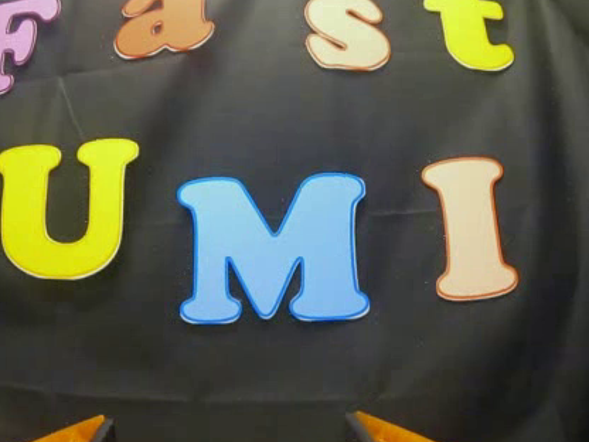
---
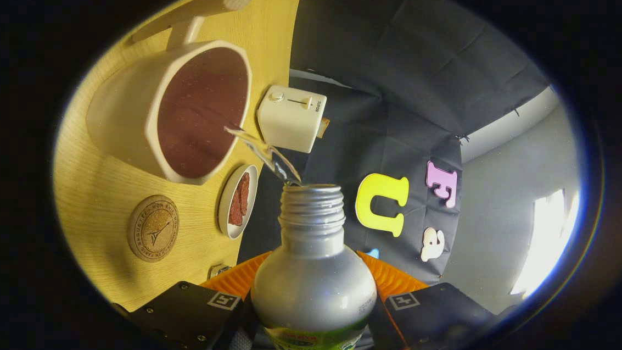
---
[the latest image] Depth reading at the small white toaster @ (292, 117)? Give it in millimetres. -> Roughly 399mm.
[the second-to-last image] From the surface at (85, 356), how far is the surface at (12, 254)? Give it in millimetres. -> 280mm
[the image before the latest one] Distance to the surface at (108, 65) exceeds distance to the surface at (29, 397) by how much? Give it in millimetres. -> 118mm behind.
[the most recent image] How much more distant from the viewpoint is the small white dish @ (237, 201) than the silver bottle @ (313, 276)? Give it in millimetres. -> 318mm.
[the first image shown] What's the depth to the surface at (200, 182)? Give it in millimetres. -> Roughly 830mm.
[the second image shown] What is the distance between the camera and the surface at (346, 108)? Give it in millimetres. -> Approximately 887mm.
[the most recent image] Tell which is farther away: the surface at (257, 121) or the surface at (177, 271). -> The surface at (257, 121) is more distant.
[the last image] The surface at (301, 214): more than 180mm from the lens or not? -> No.
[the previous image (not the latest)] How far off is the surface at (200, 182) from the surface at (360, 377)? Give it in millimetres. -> 498mm or so.
